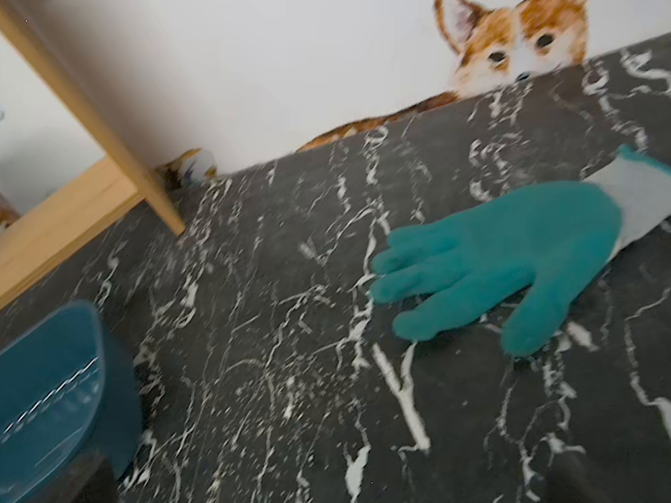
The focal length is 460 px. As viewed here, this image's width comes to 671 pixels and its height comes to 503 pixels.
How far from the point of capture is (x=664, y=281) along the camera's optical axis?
294mm

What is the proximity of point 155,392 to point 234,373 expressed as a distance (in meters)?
0.08

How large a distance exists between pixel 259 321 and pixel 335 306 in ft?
0.24

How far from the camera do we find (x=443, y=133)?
470 millimetres

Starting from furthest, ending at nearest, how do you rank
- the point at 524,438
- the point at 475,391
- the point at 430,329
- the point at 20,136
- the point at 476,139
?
the point at 20,136, the point at 476,139, the point at 430,329, the point at 475,391, the point at 524,438

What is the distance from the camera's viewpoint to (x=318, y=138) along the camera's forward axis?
1.922 ft

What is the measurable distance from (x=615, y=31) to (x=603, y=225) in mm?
268

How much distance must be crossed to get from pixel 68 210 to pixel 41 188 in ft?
0.64

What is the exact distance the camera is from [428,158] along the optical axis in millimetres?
456

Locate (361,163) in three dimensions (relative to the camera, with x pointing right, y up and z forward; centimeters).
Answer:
(2.7, 9.2, 49.6)

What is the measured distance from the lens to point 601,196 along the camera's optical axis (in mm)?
329

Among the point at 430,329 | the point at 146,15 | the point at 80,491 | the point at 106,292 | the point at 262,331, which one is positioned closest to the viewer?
the point at 80,491

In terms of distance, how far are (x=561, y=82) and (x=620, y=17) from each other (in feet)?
0.30

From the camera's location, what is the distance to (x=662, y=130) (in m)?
0.36

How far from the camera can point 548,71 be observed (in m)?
0.49

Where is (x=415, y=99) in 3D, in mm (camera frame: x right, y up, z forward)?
(95, 171, 535)

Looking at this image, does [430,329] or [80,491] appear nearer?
[80,491]

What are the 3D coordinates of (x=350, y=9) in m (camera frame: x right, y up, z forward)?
(0.016, 0.242, 0.470)

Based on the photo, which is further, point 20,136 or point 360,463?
point 20,136

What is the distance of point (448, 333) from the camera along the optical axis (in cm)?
33.3

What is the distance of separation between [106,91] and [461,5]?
0.44m

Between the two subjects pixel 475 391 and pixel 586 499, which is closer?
pixel 586 499

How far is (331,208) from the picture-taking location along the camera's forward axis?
470mm
